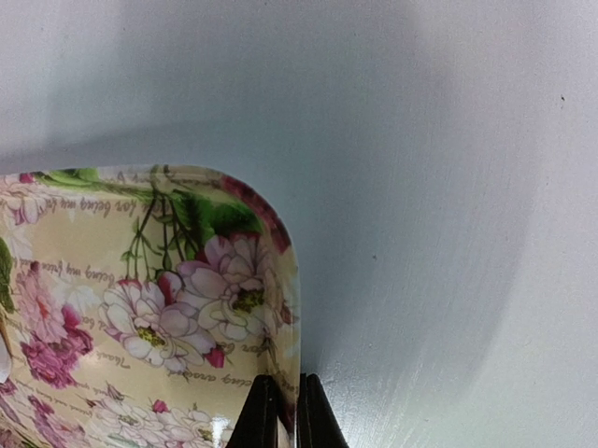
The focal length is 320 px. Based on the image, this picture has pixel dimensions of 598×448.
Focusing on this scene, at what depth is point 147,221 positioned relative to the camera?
0.08 metres

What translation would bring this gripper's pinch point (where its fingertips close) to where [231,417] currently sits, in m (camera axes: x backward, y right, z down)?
(-0.003, -0.024, 0.016)

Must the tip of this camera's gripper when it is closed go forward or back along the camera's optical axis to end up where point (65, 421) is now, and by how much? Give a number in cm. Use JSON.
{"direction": "forward", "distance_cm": 2.0}

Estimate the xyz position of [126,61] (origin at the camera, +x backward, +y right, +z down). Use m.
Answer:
(-0.075, -0.047, -0.046)

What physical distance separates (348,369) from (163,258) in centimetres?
6.5

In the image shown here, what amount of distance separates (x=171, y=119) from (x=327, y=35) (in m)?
0.04

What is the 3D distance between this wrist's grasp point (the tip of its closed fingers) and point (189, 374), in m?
0.04

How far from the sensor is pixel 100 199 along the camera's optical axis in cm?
8.1

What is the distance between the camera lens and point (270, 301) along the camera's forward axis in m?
0.09

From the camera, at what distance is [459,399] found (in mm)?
93

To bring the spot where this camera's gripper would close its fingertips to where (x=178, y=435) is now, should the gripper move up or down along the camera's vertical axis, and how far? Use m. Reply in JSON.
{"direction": "down", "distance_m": 0.033}

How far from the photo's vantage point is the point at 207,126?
7.8cm

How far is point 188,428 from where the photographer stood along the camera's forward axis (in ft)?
0.34

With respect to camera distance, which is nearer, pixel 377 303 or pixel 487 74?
pixel 487 74

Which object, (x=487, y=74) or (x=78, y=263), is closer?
(x=487, y=74)

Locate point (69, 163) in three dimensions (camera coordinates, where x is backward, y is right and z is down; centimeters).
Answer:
(-8.5, -7.1, -1.9)

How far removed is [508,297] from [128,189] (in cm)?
11.5

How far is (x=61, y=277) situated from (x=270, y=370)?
0.251 feet

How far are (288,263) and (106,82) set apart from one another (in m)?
0.07

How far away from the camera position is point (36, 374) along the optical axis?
0.10m

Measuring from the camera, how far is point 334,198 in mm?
79

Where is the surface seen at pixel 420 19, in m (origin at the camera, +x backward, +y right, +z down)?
(-0.064, 0.032, -0.051)

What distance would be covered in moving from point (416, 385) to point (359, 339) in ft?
0.10

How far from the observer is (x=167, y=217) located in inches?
3.21
